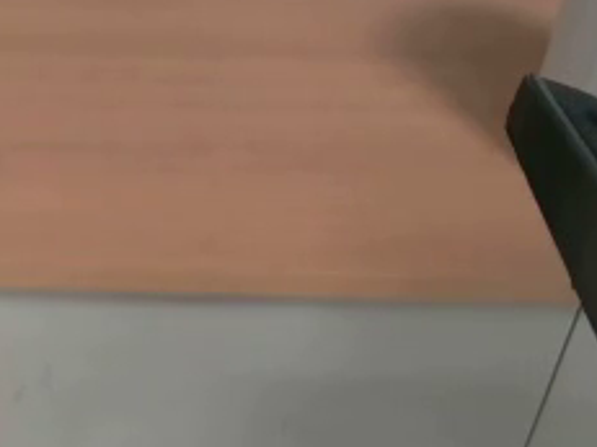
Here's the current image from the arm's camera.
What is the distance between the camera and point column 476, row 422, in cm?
57.7 centimetres
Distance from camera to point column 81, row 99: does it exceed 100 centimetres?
no
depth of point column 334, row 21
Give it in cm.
70.7 centimetres
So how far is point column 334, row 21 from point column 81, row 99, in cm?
23.9 centimetres
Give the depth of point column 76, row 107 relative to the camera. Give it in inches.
22.4 inches
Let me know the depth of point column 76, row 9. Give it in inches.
27.1 inches
